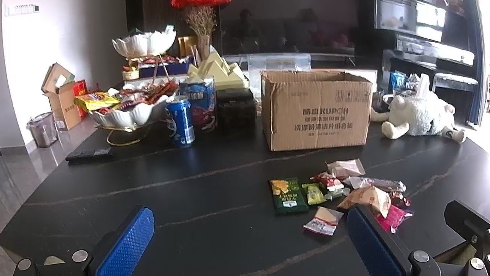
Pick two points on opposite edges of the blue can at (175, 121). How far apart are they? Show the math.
Actual span ≈ 5.8 cm
Edges: (167, 123), (192, 119)
Span in the image = √((192 - 167)² + (123 - 119)²) = 25 px
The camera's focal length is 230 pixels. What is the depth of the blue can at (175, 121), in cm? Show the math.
Distance = focal length · actual span / span in the image = 230 · 5.8 / 25 = 53.4 cm
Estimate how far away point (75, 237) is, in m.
0.28
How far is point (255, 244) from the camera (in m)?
0.29
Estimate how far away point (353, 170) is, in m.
0.39
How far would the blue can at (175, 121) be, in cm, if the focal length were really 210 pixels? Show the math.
Distance = focal length · actual span / span in the image = 210 · 5.8 / 25 = 48.7 cm
